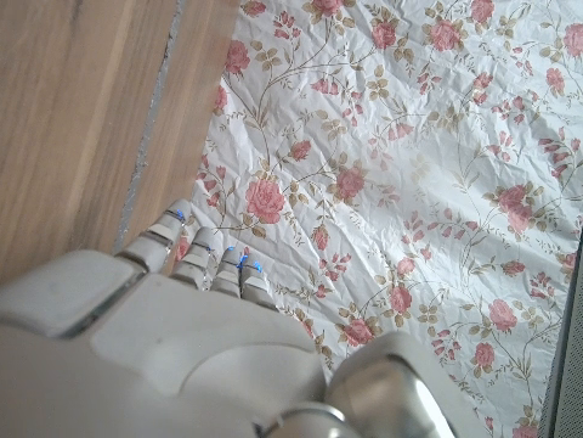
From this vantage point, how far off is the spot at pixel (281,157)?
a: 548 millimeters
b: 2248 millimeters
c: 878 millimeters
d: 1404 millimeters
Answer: a
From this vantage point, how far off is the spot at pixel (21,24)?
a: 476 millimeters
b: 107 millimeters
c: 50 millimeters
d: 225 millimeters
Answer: b
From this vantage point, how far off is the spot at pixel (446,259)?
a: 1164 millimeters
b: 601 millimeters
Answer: b
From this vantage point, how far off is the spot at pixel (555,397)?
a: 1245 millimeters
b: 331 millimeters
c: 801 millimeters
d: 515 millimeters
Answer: a
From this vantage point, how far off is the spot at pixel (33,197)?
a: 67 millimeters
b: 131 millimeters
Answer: b
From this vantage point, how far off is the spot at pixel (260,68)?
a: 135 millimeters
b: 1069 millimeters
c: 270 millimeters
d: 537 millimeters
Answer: d
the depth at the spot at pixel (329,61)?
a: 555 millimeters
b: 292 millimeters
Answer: a
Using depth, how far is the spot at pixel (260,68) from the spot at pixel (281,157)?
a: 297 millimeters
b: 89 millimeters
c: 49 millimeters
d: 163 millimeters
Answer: d
